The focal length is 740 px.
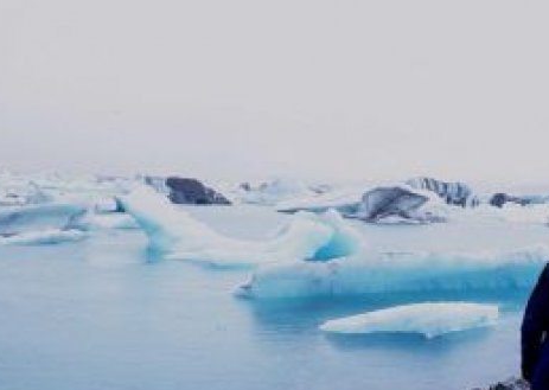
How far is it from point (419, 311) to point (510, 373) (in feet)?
3.59

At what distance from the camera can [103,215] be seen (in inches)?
865

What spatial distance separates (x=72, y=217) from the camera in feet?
50.4

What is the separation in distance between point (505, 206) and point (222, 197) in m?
11.3

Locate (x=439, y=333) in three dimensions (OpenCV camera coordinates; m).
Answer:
(1.42, 1.19, 6.36)

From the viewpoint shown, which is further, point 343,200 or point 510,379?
point 343,200

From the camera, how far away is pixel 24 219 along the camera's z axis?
565 inches

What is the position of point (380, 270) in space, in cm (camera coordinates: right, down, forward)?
(116, 83, 811)

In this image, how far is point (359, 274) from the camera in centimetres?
816

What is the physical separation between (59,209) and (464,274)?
8.88 m

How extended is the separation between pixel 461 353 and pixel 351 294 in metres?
2.60

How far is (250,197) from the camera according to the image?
36.6 m

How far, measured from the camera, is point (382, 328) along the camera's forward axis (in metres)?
6.28

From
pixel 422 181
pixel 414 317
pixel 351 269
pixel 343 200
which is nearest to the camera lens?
pixel 414 317

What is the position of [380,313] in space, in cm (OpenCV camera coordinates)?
(90, 101, 633)

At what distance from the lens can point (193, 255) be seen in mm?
11914

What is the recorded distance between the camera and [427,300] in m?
8.30

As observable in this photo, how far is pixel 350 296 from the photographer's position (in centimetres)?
835

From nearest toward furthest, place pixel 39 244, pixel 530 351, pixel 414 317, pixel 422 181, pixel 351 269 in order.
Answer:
pixel 530 351, pixel 414 317, pixel 351 269, pixel 39 244, pixel 422 181

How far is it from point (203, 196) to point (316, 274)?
72.9 ft

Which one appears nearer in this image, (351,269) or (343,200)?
(351,269)

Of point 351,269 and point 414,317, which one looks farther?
point 351,269

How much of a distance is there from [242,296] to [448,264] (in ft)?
7.69
